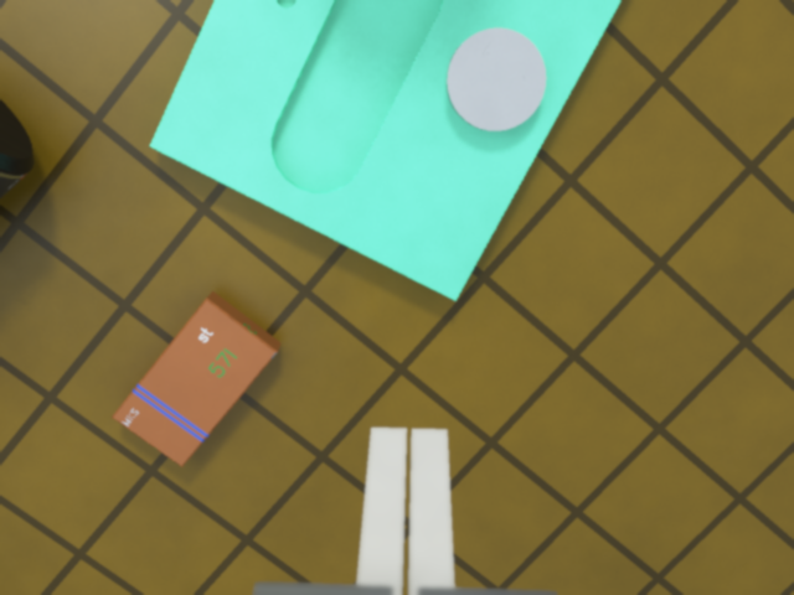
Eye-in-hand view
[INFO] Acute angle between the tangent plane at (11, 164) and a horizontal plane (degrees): 80
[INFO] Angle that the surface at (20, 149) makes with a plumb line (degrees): 0
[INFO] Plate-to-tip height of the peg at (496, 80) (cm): 0.9
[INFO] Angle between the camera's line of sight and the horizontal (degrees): 77
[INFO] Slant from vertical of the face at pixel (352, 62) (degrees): 90
